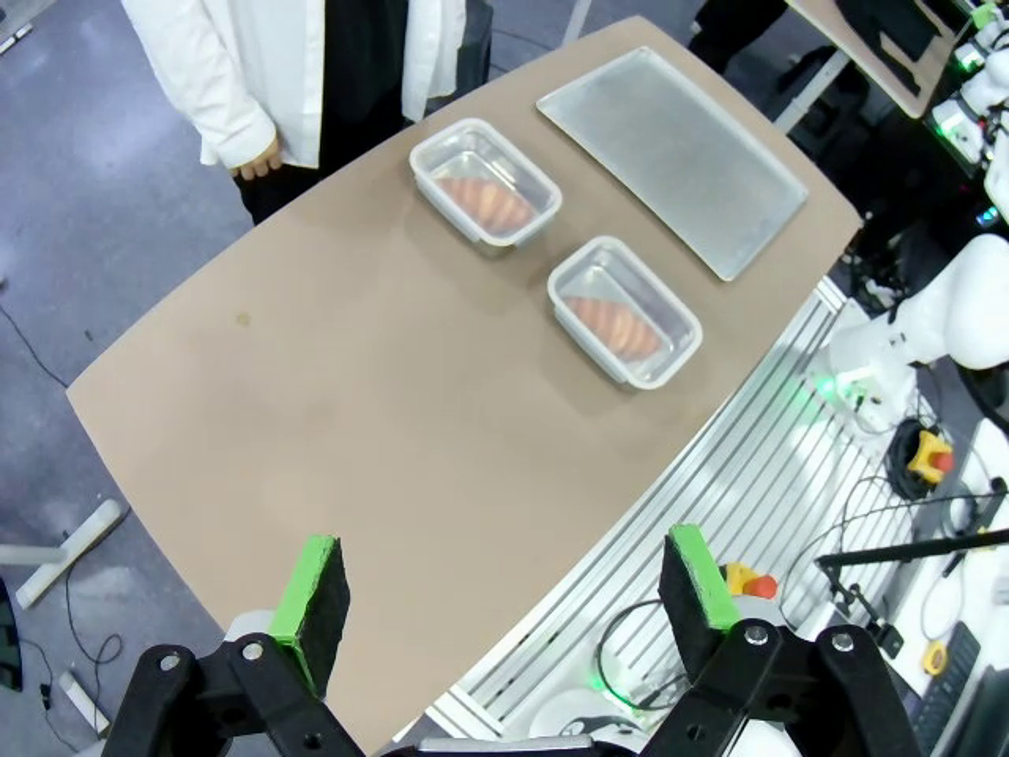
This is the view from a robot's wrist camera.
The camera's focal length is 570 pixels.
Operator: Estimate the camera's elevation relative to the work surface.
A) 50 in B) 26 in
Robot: B
